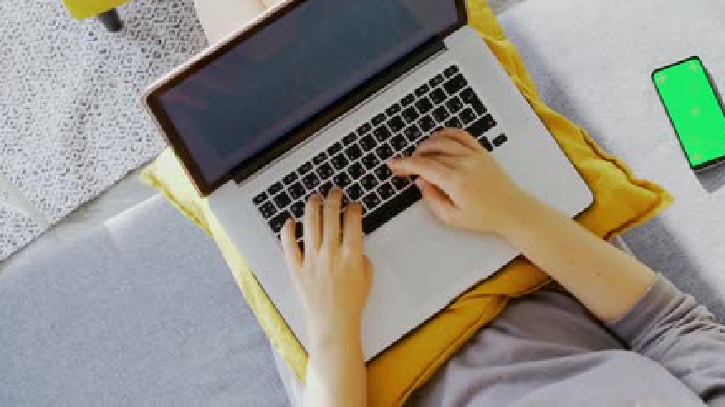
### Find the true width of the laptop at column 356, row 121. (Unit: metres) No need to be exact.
Best guess: 0.36 metres.

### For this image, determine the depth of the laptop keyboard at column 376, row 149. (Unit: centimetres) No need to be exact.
140 centimetres, roughly.

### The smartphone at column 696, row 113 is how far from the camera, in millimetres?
Looks like 1508 millimetres.

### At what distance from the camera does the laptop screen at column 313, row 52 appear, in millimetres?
Maybe 1329 millimetres.

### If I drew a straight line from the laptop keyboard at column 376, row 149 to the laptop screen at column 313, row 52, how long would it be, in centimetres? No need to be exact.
Around 14 centimetres.

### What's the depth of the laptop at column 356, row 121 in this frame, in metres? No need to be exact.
The depth is 1.41 metres.

